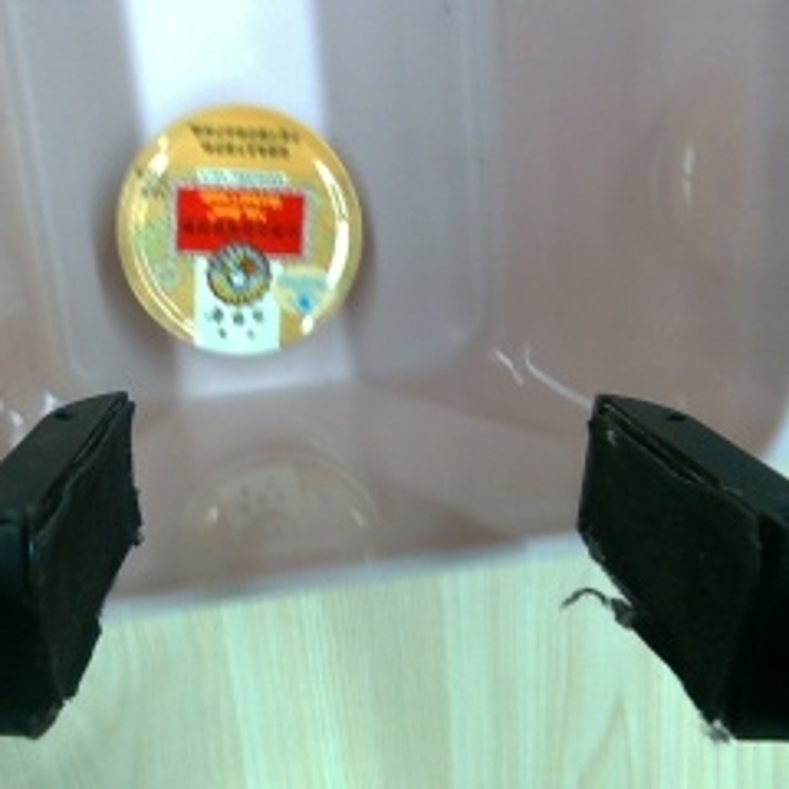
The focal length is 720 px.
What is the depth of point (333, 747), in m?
0.273
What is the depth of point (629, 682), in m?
0.279
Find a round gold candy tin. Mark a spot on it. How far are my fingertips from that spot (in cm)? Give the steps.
Where the fingertips would meet: at (351, 435), depth ≈ 11.2 cm
Round gold candy tin: at (241, 221), depth ≈ 20.1 cm
Ahead = object depth - fingertip depth = 20.1 - 11.2 = 8.9 cm
Right of the fingertips ≈ -2.4 cm
Down from the fingertips ≈ -5.5 cm
Total distance = sqrt(ahead^2 + right^2 + down^2) = sqrt(8.9^2 + (-2.4)^2 + (-5.5)^2) = 10.7 cm
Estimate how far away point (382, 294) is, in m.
0.235
